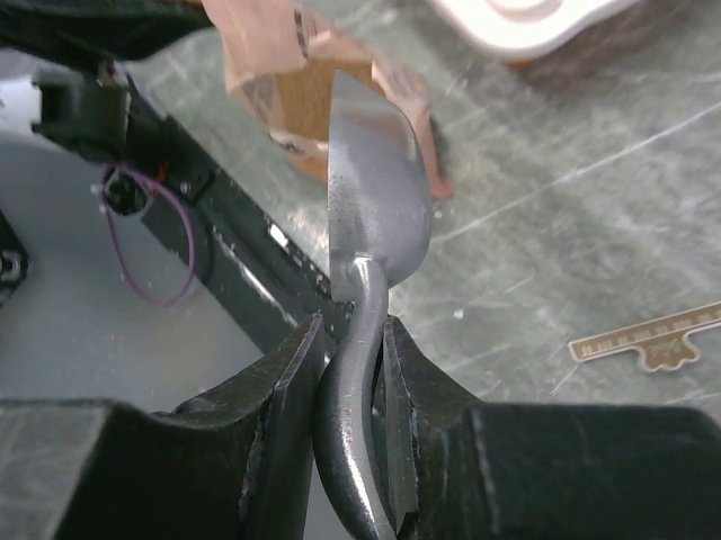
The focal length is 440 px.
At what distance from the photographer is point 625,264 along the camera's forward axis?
0.415m

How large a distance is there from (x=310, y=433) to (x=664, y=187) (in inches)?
16.95

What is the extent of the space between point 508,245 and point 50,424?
0.447 meters

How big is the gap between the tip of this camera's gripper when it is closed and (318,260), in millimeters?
363

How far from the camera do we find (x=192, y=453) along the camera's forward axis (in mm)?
47

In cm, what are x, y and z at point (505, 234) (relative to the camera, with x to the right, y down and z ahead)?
(13.9, -3.4, 44.9)

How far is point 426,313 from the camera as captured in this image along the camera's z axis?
468 mm

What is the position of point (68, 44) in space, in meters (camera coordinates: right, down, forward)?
(-0.181, -0.135, 0.264)

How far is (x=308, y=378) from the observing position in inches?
4.32

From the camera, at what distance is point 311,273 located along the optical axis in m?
0.508

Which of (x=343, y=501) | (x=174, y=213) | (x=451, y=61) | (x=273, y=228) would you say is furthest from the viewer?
(x=174, y=213)

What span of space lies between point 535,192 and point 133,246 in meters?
0.499

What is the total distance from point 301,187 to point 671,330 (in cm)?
40.2

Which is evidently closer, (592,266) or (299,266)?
(592,266)

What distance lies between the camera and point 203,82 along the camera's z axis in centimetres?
56.6

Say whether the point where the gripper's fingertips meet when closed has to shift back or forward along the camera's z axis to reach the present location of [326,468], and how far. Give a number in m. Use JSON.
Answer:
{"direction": "back", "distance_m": 0.046}

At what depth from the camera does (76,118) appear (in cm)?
44.1

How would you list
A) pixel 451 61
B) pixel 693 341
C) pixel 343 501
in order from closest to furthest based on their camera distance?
pixel 343 501
pixel 693 341
pixel 451 61

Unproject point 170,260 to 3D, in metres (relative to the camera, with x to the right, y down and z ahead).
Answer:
(-0.252, -0.010, 0.562)

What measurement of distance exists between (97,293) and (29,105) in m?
0.253

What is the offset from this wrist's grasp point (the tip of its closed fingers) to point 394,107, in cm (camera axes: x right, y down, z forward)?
(1.6, -8.1, 2.3)

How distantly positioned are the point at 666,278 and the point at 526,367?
5.97 inches

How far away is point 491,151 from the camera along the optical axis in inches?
17.97

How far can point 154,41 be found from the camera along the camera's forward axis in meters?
0.281

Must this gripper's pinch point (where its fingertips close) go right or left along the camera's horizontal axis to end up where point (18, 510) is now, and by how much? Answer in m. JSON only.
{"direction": "left", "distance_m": 0.018}

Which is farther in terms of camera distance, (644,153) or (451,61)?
(451,61)
